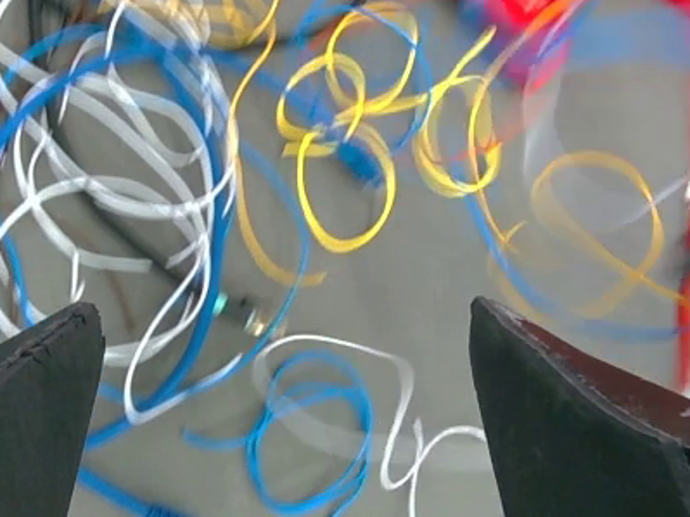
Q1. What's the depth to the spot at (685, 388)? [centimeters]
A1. around 52.0 centimeters

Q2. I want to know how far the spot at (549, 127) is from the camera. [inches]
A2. around 20.0 inches

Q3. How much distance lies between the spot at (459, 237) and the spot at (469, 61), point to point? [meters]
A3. around 0.133 meters

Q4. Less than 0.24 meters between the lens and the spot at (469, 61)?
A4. no

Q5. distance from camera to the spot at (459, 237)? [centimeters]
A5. around 43.8 centimeters

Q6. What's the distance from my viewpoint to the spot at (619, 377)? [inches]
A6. around 4.1 inches

